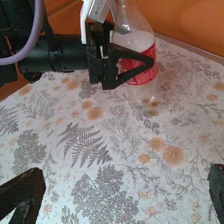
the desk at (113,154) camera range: 37.5 cm
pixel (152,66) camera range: 28.9 cm
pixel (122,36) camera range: 27.1 cm
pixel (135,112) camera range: 42.3 cm
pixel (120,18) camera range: 25.7 cm
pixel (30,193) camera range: 8.4 cm
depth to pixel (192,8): 47.1 cm
